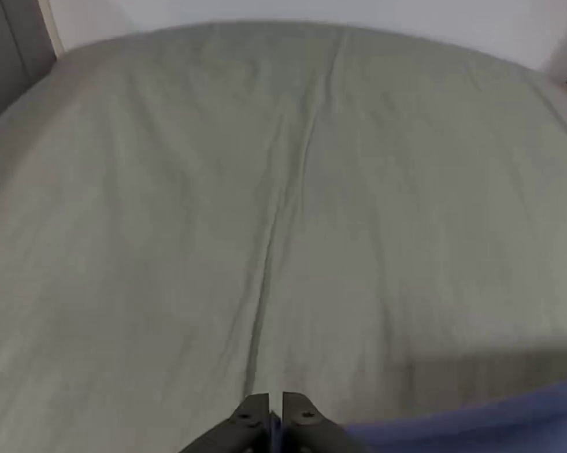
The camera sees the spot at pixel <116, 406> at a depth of 18.4 cm.
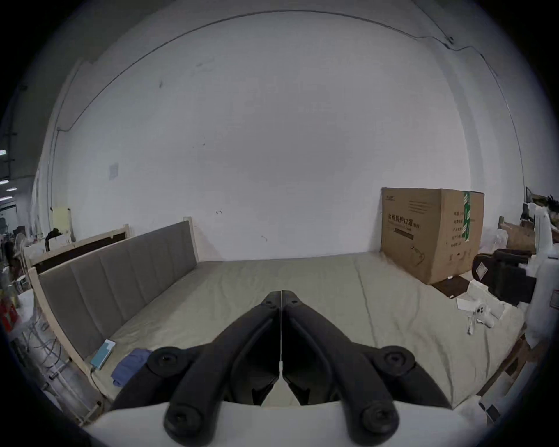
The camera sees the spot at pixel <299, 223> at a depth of 118.3 cm.
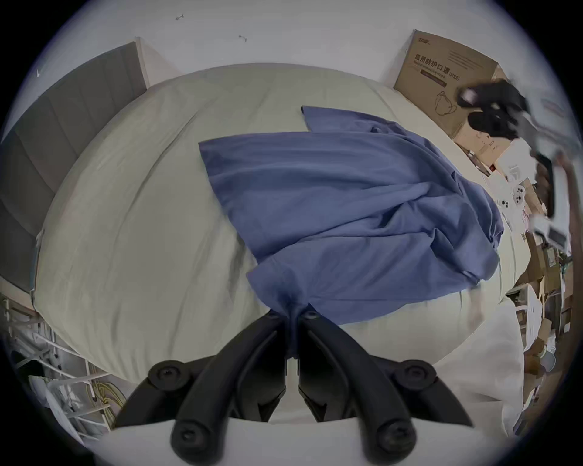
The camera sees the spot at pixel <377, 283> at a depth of 15.0 cm.
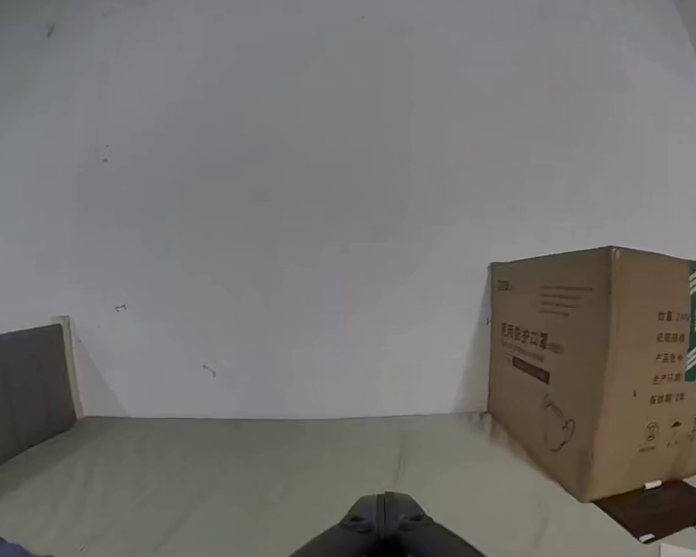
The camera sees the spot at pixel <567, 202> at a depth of 111.5 cm.
